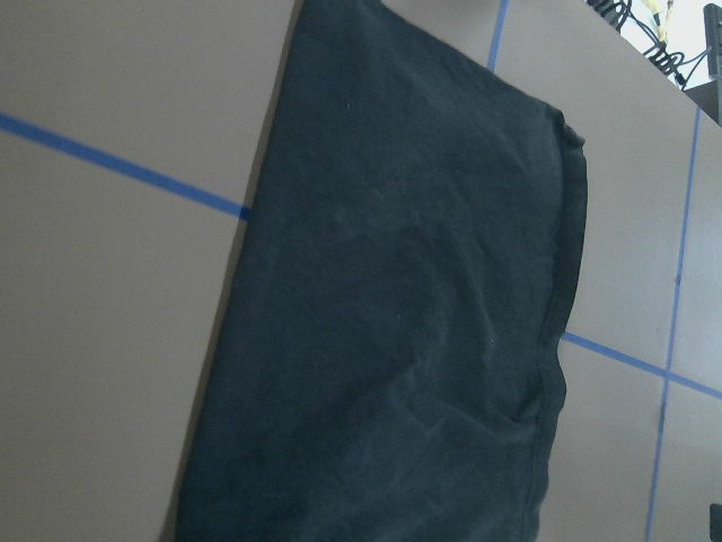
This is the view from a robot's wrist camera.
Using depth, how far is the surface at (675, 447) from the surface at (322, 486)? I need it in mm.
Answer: 536
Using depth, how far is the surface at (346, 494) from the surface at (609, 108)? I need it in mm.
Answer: 547
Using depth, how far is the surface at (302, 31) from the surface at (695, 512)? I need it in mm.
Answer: 773
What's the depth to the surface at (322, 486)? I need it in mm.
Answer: 390
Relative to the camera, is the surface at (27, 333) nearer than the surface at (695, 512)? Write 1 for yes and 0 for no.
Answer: 1
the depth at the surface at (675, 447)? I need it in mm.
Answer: 687
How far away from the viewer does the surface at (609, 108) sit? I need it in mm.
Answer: 647
